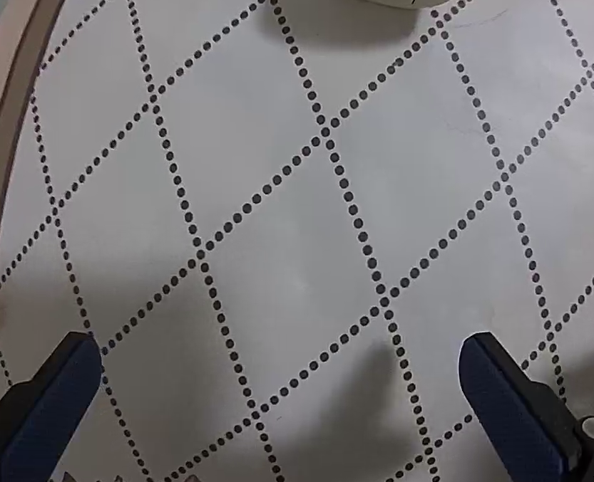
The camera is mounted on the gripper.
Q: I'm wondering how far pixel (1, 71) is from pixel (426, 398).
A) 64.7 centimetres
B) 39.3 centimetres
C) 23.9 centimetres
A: C
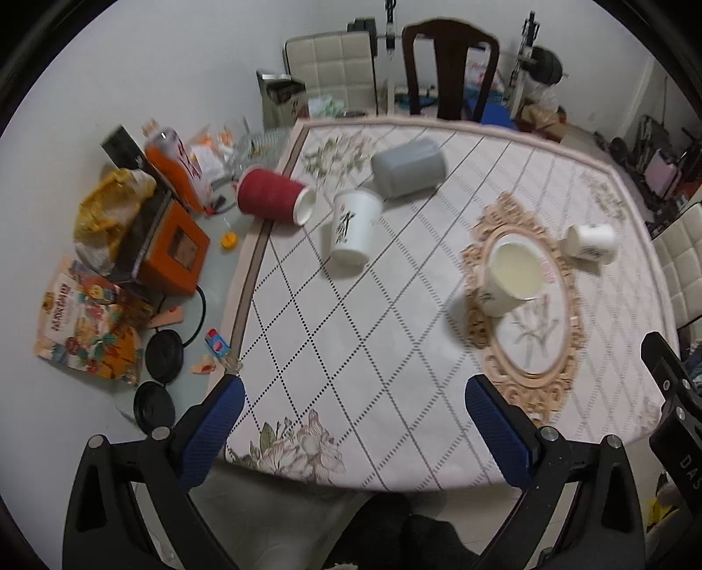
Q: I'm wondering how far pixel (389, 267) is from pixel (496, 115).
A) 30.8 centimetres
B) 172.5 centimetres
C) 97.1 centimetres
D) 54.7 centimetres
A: B
